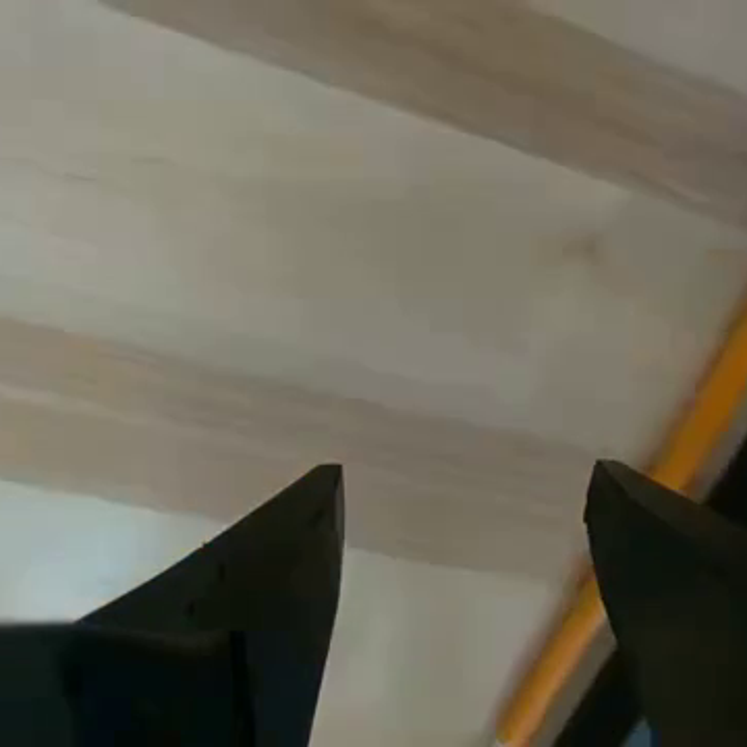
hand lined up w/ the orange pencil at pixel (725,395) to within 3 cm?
No.
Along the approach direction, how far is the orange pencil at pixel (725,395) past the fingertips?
Roughly 3.4 cm.
